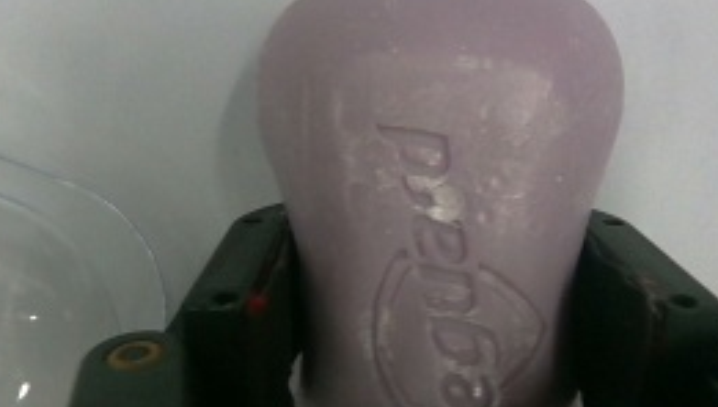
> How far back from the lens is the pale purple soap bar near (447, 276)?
70 mm.
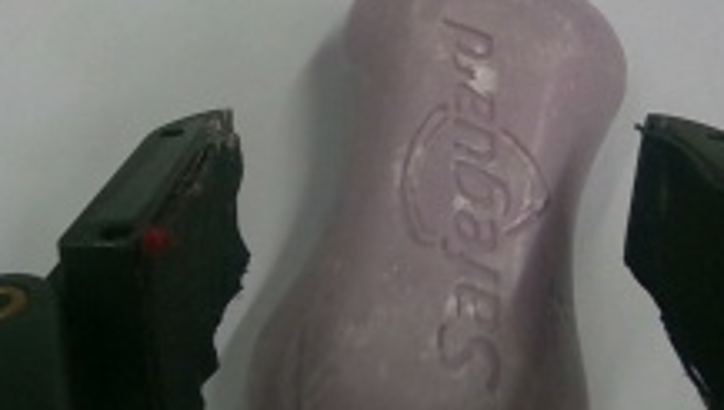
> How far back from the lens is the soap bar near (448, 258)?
102 mm.
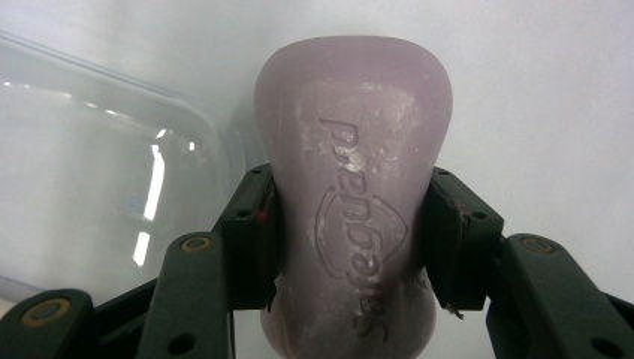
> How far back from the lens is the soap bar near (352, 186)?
70 mm.
